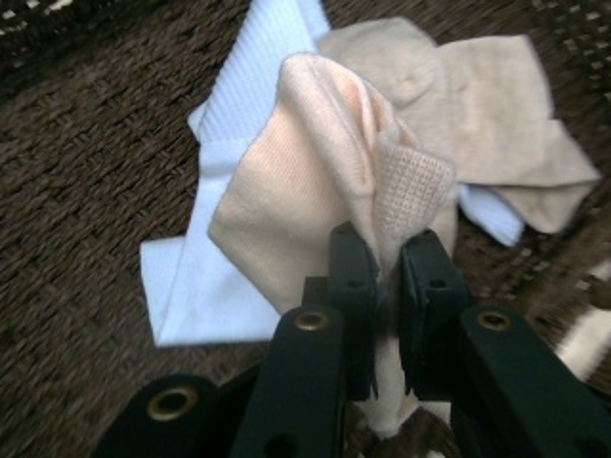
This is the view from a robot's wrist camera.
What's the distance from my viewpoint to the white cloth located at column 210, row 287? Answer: 18.9 centimetres
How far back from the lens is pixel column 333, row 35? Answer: 20.9 centimetres
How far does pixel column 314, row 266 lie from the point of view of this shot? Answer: 12.8 centimetres
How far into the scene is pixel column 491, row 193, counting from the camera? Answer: 22.0 centimetres
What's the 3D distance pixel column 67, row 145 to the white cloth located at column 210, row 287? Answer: 9.4 centimetres
